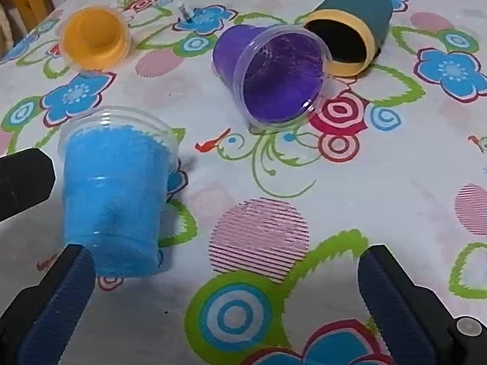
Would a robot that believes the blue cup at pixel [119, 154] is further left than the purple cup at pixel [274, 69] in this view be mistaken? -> no
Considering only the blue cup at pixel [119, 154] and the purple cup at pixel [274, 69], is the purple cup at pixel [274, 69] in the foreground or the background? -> the background
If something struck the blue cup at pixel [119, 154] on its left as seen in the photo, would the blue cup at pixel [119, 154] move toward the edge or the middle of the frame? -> the middle
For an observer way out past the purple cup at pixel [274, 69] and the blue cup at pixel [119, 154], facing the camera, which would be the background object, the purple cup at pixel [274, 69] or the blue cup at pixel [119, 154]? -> the blue cup
